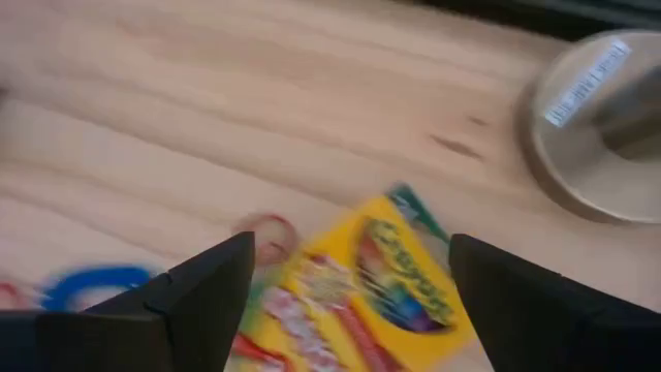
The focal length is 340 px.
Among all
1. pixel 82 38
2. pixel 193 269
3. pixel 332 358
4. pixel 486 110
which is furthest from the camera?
pixel 82 38

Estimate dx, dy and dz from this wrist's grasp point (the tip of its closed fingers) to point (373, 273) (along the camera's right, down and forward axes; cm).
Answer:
(1.3, 2.5, 6.3)

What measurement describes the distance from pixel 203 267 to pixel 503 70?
19.5cm

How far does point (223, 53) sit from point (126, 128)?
0.073m

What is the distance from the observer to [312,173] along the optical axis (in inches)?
7.29

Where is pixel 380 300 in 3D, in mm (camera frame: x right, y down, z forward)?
(27, 56, 169)

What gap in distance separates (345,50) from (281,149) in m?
0.072

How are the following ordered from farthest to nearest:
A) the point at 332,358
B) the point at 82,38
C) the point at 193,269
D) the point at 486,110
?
1. the point at 82,38
2. the point at 486,110
3. the point at 332,358
4. the point at 193,269

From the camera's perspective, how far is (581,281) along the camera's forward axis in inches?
6.57

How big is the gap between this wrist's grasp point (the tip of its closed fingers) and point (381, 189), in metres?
0.077

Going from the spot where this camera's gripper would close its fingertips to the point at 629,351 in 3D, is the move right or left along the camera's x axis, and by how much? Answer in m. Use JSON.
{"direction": "right", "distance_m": 0.035}

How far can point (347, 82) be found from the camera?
19.6cm

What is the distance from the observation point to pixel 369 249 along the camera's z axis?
0.175m

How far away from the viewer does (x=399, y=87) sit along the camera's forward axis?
19.4 centimetres

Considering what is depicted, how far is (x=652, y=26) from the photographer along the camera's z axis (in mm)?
171

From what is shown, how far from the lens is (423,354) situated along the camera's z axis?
16.3 cm

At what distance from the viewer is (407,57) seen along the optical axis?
0.649 ft

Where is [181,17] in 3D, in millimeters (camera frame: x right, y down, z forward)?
(-93, -109, 211)

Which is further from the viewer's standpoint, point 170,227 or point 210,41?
point 210,41

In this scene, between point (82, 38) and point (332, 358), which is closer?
point (332, 358)

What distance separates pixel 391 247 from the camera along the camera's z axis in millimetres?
174

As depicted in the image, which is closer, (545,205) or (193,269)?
(193,269)

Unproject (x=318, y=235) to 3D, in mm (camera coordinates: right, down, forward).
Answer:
(-5, 24, 178)

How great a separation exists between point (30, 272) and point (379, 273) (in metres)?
0.187

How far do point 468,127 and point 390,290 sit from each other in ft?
0.325

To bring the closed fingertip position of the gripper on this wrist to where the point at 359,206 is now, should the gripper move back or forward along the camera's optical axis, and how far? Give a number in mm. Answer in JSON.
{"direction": "forward", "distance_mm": 71}

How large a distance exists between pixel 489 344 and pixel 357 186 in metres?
0.108
